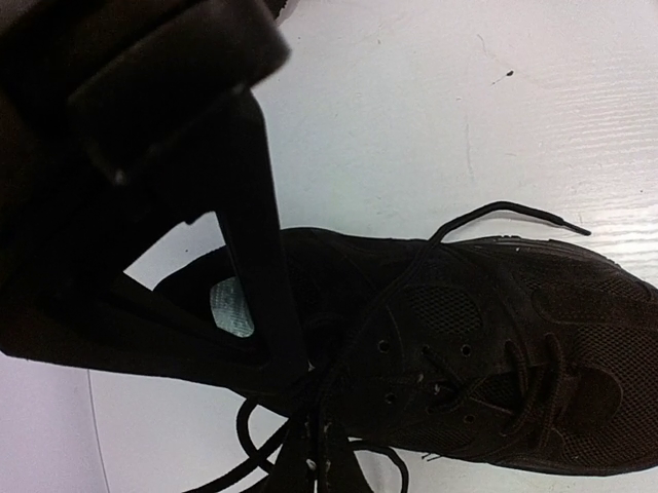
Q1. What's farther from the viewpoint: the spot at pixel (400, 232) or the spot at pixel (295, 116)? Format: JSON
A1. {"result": "spot at pixel (295, 116)"}

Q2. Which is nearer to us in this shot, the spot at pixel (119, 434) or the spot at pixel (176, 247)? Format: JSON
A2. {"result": "spot at pixel (176, 247)"}

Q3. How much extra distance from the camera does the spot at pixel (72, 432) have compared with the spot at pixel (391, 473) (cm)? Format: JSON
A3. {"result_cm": 25.3}

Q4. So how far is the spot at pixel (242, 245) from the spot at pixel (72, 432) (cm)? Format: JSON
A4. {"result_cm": 66.4}

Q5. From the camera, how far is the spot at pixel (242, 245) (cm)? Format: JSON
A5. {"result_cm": 6.0}

